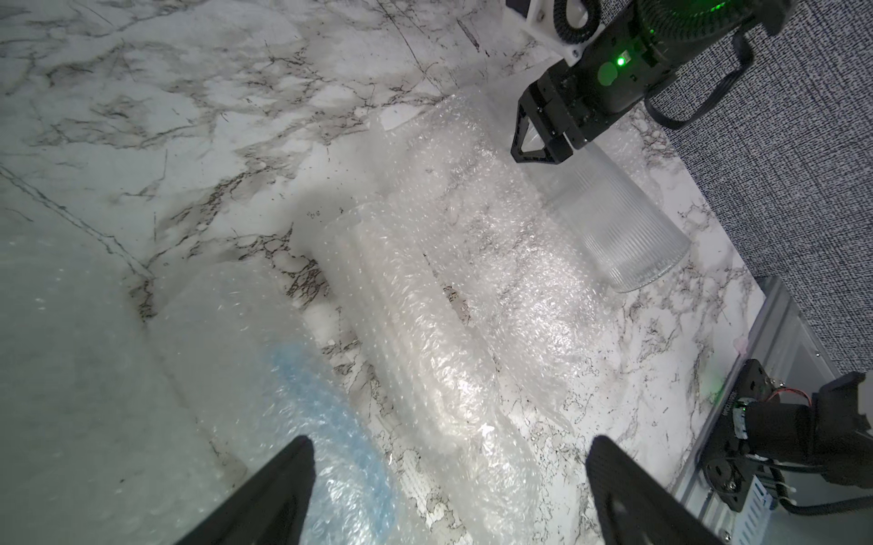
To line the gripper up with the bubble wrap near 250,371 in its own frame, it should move 11.0 cm to the left and 3.4 cm down.
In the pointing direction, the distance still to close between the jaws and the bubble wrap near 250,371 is 6.8 cm.
